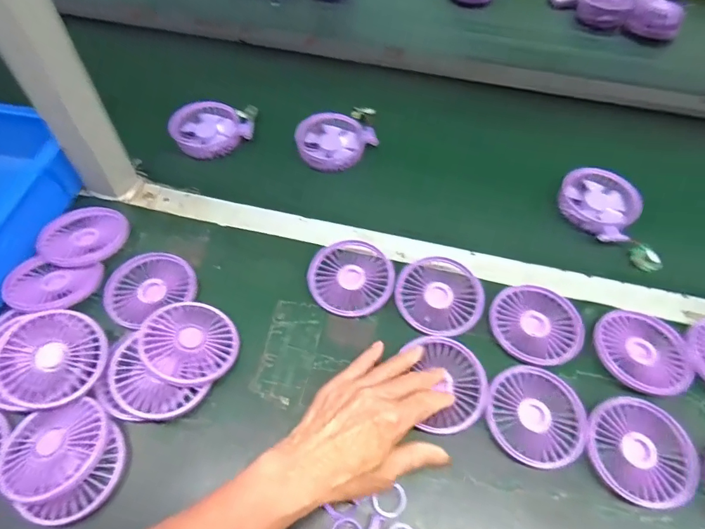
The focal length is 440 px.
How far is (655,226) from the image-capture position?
720mm

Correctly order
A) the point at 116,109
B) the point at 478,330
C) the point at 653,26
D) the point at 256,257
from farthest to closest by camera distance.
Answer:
the point at 653,26
the point at 116,109
the point at 256,257
the point at 478,330

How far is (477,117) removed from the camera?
35.79 inches

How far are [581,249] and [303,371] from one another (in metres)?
0.614

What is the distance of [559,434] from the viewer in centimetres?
40.0

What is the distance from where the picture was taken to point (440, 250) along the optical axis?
524 millimetres

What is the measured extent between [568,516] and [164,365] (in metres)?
0.371

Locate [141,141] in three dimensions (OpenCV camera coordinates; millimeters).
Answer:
(-301, -175, 634)

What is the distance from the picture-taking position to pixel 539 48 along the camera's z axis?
89.6 centimetres

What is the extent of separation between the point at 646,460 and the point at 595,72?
2.583 ft

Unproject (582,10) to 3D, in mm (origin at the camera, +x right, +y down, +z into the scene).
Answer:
(431, -476, 833)

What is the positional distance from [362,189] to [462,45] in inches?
13.74

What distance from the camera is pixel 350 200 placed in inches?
36.41

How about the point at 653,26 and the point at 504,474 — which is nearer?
the point at 504,474

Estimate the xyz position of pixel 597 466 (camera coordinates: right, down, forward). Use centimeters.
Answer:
(21.2, 17.5, 38.5)

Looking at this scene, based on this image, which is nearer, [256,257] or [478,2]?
[256,257]

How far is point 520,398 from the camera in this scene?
416 mm

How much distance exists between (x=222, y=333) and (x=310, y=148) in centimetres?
28.2

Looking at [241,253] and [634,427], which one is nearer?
[634,427]

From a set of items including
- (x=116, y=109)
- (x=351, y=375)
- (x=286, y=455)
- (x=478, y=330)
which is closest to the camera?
(x=286, y=455)

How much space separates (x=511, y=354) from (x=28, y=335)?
1.479 feet

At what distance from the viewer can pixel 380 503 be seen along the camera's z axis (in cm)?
37.4

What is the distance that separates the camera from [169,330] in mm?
421
